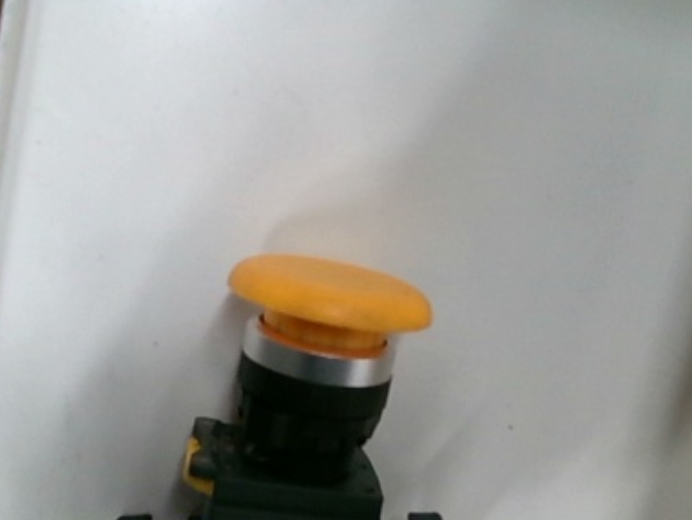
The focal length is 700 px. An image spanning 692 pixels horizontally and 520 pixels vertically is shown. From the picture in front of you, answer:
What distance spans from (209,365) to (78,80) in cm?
6.5

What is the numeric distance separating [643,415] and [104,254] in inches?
5.14

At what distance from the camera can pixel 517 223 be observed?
0.517 ft

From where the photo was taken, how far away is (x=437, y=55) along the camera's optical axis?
5.91 inches

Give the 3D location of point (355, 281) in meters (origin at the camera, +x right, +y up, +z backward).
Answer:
(0.002, -0.004, -0.134)

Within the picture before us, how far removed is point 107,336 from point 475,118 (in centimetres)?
9.2

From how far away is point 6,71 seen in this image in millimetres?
135

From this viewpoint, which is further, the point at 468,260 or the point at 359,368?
the point at 468,260

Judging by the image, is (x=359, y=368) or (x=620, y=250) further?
(x=620, y=250)

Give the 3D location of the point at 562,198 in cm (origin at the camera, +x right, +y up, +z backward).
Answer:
(4.8, 1.4, -15.8)

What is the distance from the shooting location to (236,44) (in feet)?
0.473

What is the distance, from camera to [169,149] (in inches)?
5.71

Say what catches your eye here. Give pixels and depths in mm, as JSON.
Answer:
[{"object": "button", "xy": [296, 450], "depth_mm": 132}, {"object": "drawer floor", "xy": [558, 214], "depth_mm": 159}]

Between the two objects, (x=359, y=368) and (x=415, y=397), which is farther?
(x=415, y=397)

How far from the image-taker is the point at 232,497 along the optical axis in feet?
0.420

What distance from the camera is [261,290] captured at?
0.129 meters

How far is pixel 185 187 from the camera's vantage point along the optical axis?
14.6cm

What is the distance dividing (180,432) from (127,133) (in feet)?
0.215
